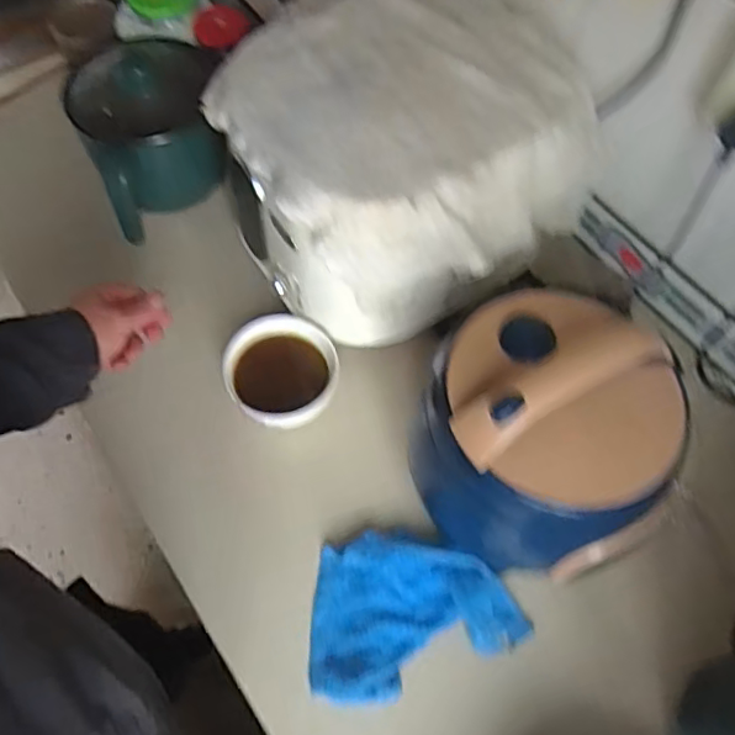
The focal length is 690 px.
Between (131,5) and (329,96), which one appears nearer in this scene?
(329,96)

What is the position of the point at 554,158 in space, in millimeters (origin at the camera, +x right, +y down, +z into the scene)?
(166, -185, 609)

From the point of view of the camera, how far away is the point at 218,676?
4.257 feet

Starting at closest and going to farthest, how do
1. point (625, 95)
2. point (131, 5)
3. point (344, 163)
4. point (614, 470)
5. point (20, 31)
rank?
point (614, 470)
point (344, 163)
point (625, 95)
point (131, 5)
point (20, 31)

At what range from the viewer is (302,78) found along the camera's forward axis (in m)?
0.609

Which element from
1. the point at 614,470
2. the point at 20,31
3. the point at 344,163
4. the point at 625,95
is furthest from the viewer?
the point at 20,31

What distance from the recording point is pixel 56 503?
1383 millimetres

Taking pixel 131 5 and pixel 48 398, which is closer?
pixel 48 398

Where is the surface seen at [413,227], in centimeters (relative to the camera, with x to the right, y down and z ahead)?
(3.8, -11.4, 56.0)

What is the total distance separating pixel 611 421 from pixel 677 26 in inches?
13.45

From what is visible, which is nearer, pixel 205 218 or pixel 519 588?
pixel 519 588

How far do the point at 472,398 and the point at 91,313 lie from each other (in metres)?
0.320

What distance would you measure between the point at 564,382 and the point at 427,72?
1.042ft

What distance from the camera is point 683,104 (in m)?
0.609

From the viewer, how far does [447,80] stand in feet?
1.994

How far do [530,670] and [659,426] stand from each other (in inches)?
9.63

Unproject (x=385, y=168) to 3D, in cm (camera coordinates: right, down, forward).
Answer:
(1.5, -16.5, 56.8)

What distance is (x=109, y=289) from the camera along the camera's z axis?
60.7cm

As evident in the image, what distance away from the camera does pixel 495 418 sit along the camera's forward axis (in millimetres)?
470

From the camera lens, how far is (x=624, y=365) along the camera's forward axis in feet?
1.602

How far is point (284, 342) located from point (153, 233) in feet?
0.766

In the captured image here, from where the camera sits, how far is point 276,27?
63.2 cm

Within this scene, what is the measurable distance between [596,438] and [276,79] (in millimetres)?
410
